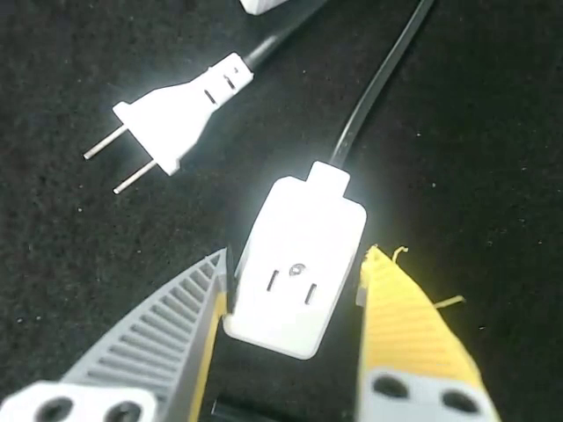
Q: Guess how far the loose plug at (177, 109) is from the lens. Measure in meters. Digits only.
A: 0.118
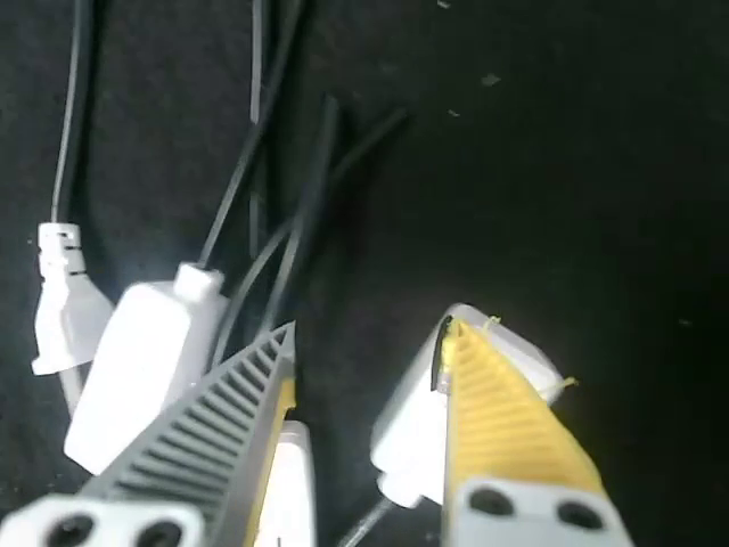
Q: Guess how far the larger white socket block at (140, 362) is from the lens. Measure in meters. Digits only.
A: 0.123
